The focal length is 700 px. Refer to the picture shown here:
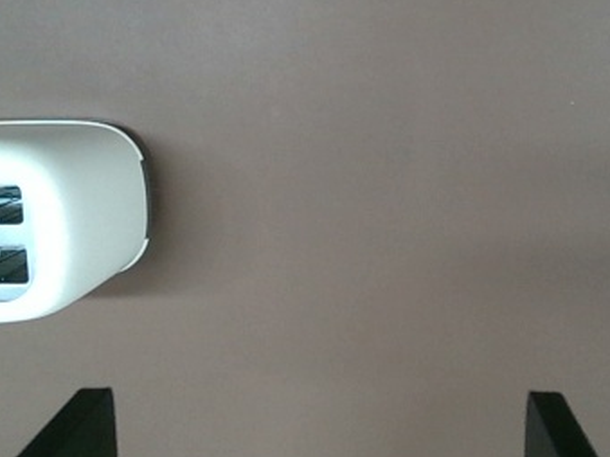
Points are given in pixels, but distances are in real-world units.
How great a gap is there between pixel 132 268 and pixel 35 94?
17.8 cm

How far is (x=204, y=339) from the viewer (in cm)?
66.1

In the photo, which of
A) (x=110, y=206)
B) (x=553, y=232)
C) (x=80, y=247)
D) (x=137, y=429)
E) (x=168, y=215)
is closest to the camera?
(x=80, y=247)

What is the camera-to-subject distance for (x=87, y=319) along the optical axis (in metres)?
0.67

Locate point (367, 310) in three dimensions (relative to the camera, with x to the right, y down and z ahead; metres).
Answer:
(0.058, 0.073, 0.635)

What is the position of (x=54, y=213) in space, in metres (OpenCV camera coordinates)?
(-0.166, -0.011, 0.481)

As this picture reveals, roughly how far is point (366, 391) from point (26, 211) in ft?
1.10

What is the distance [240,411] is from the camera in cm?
67.1

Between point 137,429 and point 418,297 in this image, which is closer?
point 418,297

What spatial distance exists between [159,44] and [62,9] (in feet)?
0.30

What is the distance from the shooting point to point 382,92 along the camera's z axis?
23.32 inches

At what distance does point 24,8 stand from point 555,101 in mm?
469

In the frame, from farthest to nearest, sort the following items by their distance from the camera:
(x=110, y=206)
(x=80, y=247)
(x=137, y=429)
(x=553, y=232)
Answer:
(x=137, y=429), (x=553, y=232), (x=110, y=206), (x=80, y=247)

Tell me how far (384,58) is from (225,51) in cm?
13.7

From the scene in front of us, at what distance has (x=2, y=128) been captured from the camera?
569 mm

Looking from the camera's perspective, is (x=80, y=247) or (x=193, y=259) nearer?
(x=80, y=247)

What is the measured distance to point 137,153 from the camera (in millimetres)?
614

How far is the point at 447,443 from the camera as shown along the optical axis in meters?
0.65

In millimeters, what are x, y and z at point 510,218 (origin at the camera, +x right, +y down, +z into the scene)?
(180, -9, 602)

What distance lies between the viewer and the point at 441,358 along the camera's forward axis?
636mm

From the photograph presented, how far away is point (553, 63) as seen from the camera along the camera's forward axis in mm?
569

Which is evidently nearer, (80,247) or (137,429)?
(80,247)

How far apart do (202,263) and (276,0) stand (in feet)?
0.80
